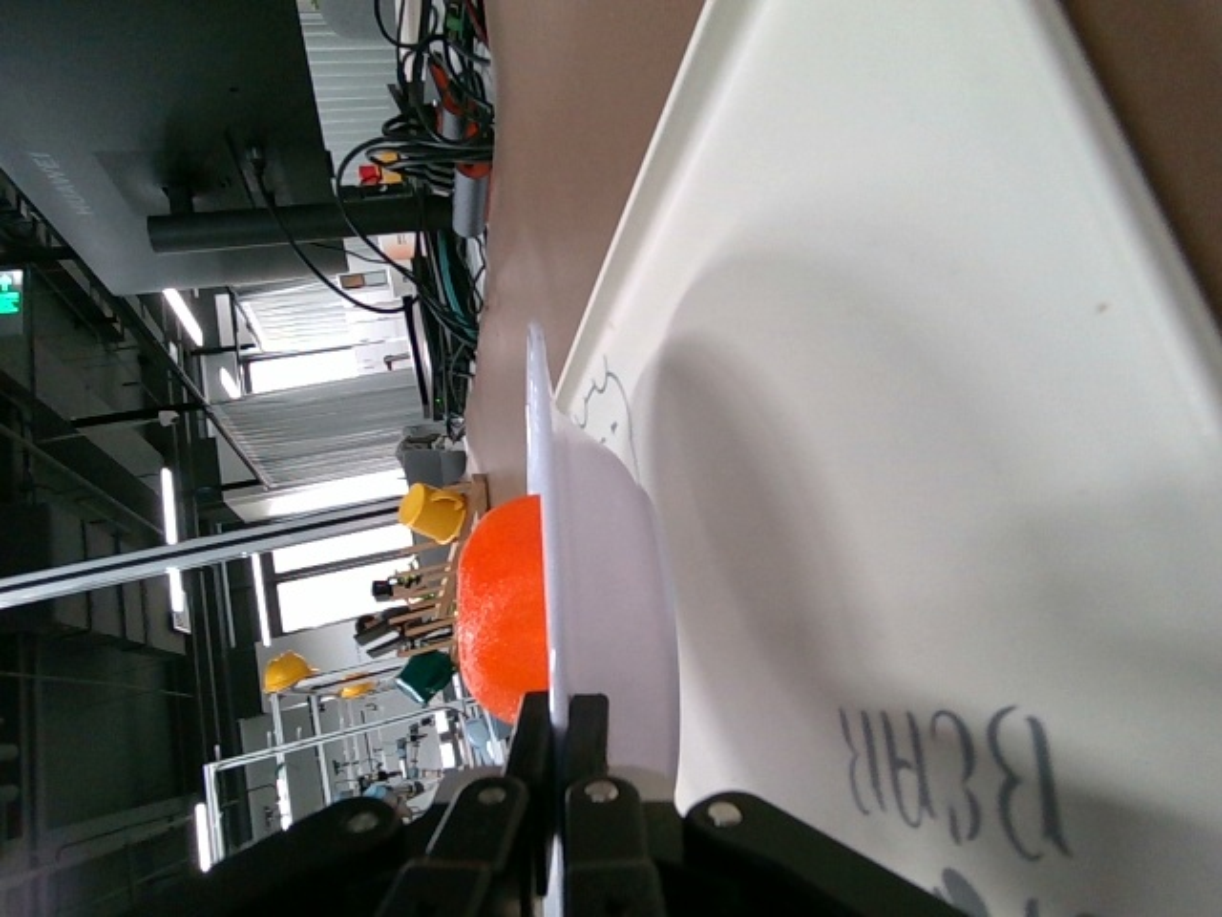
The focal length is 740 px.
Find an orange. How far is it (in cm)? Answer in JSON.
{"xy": [501, 604], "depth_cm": 20.5}
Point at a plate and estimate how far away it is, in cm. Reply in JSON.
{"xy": [608, 575], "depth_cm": 17.9}
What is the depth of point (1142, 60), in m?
0.104
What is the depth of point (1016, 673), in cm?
14.2
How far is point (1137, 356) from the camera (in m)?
0.108
